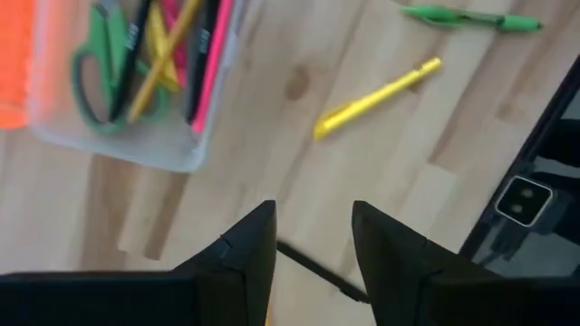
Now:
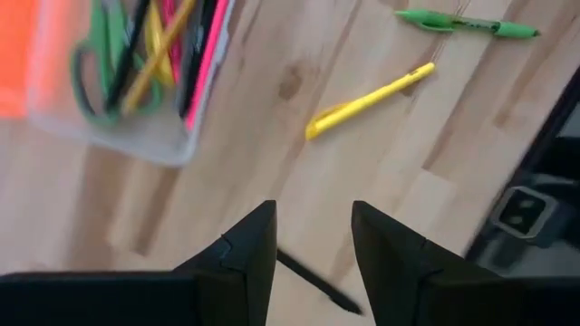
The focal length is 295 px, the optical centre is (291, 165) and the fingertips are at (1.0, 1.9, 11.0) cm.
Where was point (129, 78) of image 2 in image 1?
[133, 85]
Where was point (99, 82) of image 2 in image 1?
[101, 90]
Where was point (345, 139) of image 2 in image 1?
[353, 137]
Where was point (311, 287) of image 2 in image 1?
[321, 280]
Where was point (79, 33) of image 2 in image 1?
[78, 37]
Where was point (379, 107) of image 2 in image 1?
[386, 104]
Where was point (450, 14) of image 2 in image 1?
[456, 9]
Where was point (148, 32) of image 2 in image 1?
[151, 36]
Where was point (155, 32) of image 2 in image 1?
[158, 36]
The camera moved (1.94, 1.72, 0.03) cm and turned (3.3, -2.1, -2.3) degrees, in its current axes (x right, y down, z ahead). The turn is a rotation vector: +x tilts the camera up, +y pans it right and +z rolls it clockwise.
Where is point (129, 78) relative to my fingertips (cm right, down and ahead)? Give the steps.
Match in image 1: (133, 85)
Lens distortion: small
With the camera's turn undone = (133, 85) rotated by (-3.3, 2.1, 2.3) degrees = (152, 98)
Disparity in x = 152 - 129 = 23 px
Pixels from centre = 152 - 291 = -139 px
Depth = (focal length * move right - pixels from centre * move ahead) / disparity = (295 * 1.94 - (-139) * 0.03) / 23 = (572.3 - (-4.17)) / 23 = 576.47 / 23 = 25.1 cm
Right of the camera ≈ -14.1 cm
Down from the camera ≈ -7.5 cm
From the fingertips = (right, down, depth) - fingertips = (-14.1, -7.5, 25.1) - (1.0, 1.9, 11.0) = (-15.1, -9.4, 14.1) cm
If I closed now, would that point be between the fingertips? no
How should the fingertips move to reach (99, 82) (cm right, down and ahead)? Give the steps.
Match in image 1: (101, 90)
Lens distortion: small
With the camera's turn undone = (101, 90) rotated by (-3.3, 2.1, 2.3) degrees = (121, 102)
Disparity in x = 121 - 99 = 22 px
Pixels from centre = 121 - 291 = -170 px
Depth = (focal length * move right - pixels from centre * move ahead) / disparity = (295 * 1.94 - (-170) * 0.03) / 22 = (572.3 - (-5.1)) / 22 = 577.4 / 22 = 26.2 cm
Right of the camera ≈ -17.4 cm
Down from the camera ≈ -7.5 cm
From the fingertips = (right, down, depth) - fingertips = (-17.4, -7.5, 26.2) - (1.0, 1.9, 11.0) = (-18.4, -9.4, 15.2) cm
If I closed now, would that point be between the fingertips? no
